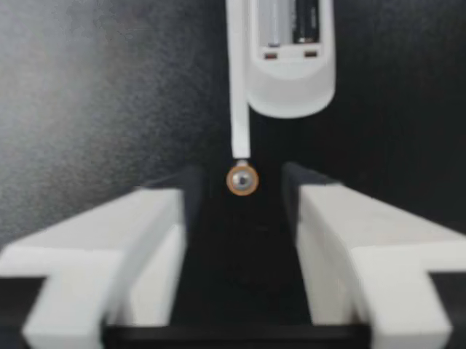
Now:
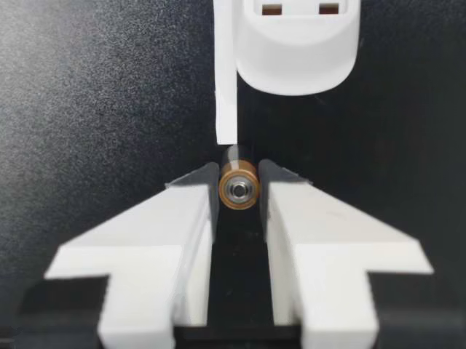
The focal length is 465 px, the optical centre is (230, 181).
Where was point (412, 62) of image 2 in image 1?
[378, 93]
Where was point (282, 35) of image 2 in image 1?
[278, 73]
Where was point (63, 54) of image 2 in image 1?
[120, 93]
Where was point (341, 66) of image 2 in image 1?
[322, 95]
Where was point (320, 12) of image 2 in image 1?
[305, 57]
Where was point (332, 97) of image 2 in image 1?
[319, 120]
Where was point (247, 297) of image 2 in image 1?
[259, 281]
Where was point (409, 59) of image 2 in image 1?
[376, 91]
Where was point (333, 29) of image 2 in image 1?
[314, 68]
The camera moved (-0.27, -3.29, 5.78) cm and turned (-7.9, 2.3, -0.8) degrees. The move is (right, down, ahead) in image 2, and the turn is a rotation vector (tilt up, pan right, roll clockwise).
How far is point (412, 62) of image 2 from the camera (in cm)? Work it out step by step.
Same point in image 1: (378, 93)
Lens distortion: small
With the camera's turn undone = (378, 93) rotated by (7.9, -2.3, 0.8) degrees = (364, 28)
Disparity in x = 364 - 412 = -48 px
Pixels from centre = 364 - 230 = 134 px
Depth = (focal length × move right - pixels from centre × move ahead) / disparity = (465 × (-0.27) - 134 × 5.78) / (-48) = (-125.55 - 774.52) / (-48) = -900.07 / (-48) = 18.8 cm
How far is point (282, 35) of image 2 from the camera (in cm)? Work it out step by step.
Same point in image 1: (278, 73)
Lens distortion: small
With the camera's turn undone = (278, 73) rotated by (7.9, -2.3, 0.8) degrees = (263, 4)
Disparity in y = 4 - 35 = -31 px
Pixels from centre = 4 - 181 = -177 px
Depth = (focal length × move down - pixels from centre × move ahead) / disparity = (465 × (-3.29) - (-177) × 5.78) / (-31) = (-1529.85 - (-1023.06)) / (-31) = -506.79 / (-31) = 16.3 cm
